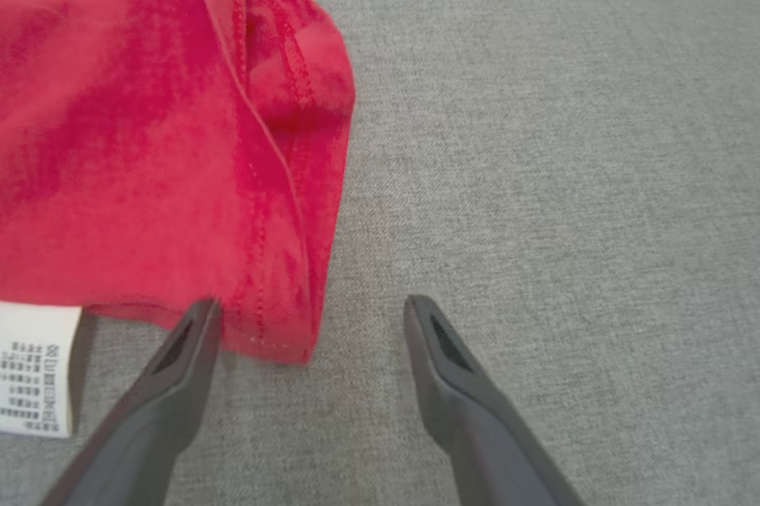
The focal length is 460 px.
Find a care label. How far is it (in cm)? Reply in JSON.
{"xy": [24, 365], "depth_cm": 11.5}
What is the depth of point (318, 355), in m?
0.123
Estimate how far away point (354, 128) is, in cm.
14.8
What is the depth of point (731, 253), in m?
0.134
